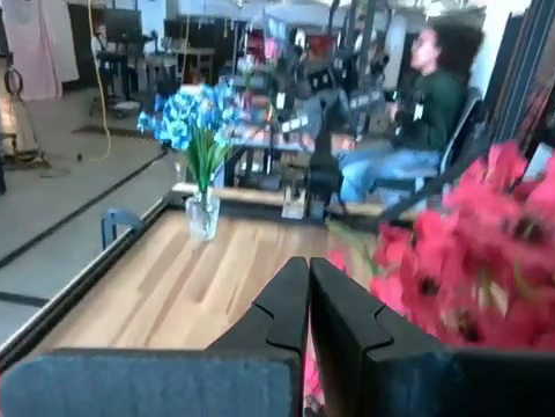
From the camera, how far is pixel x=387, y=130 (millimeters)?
roughly 2190 millimeters
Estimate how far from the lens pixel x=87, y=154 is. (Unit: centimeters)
roughly 400.3 centimeters
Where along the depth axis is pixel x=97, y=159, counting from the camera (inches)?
roughly 155.3 inches
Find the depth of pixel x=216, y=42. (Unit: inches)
roughly 188.7 inches
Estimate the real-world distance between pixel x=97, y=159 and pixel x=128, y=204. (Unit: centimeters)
roughly 130.6 centimeters
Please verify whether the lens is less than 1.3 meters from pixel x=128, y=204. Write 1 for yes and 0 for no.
0
